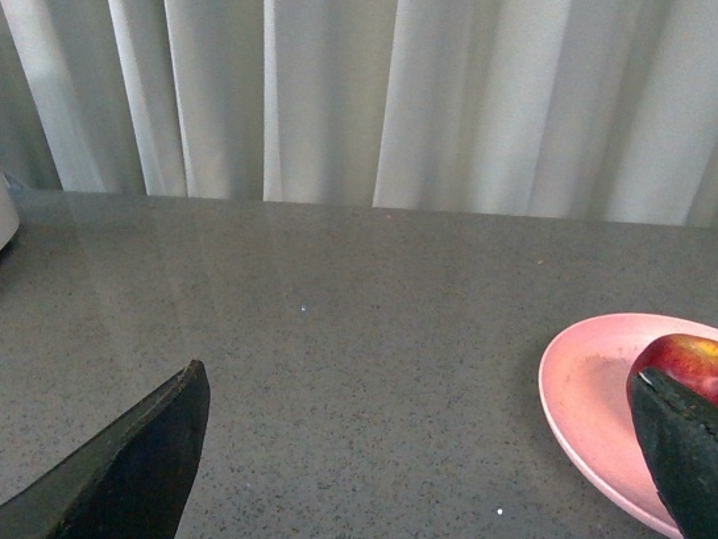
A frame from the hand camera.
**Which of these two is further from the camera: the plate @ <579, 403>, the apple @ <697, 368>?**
Out of the plate @ <579, 403> and the apple @ <697, 368>, the one further from the camera is the plate.

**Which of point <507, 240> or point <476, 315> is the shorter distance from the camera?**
Of point <507, 240> and point <476, 315>, nearest the camera position is point <476, 315>.

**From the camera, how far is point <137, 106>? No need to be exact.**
The depth of point <137, 106> is 687 millimetres.

